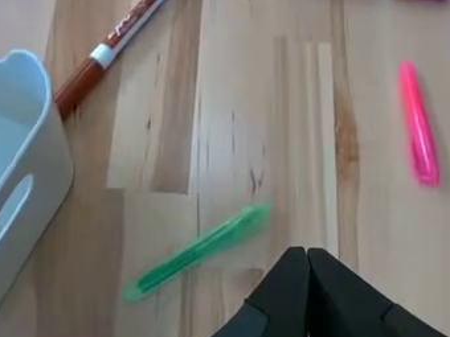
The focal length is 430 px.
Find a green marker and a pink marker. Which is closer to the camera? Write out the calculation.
Green marker: at (197, 254), depth ≈ 22.9 cm
Pink marker: at (418, 123), depth ≈ 27.9 cm
Comparison: 22.9 < 27.9
Answer: green marker
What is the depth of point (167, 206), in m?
0.24
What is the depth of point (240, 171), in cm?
25.1
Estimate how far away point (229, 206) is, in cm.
24.3
